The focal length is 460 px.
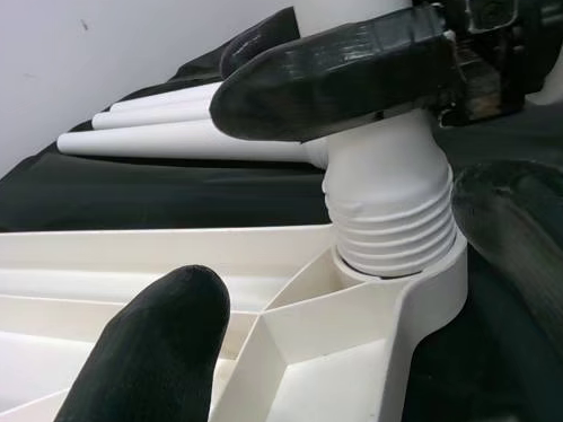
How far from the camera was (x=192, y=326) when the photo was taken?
8.6 centimetres

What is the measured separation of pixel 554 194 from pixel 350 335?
14.1 centimetres

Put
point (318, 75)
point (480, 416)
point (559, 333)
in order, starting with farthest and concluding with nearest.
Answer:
point (480, 416)
point (318, 75)
point (559, 333)

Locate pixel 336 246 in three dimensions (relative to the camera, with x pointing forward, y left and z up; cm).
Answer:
(21.8, -2.6, -1.7)

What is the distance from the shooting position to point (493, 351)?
0.199 meters

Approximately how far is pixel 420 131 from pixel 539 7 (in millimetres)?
58

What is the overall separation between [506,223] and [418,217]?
0.352 feet

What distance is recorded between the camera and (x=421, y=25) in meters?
0.123

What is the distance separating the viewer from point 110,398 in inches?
2.48

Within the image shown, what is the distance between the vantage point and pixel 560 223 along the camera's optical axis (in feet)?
0.217

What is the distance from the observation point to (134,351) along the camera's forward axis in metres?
0.070

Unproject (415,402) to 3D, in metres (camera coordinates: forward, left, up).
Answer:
(0.187, -0.055, -0.079)

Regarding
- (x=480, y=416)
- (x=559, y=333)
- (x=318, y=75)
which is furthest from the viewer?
(x=480, y=416)

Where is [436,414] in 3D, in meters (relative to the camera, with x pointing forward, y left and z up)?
(0.183, -0.063, -0.082)

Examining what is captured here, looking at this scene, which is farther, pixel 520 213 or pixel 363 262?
pixel 363 262

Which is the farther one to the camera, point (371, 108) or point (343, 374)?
point (343, 374)

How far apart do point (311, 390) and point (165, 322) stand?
0.132m

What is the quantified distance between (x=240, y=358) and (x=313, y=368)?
0.117 feet

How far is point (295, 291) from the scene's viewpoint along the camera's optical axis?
21.2cm

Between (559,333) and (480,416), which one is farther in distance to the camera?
(480,416)

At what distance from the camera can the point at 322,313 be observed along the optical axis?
0.645ft

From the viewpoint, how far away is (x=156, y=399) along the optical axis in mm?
68
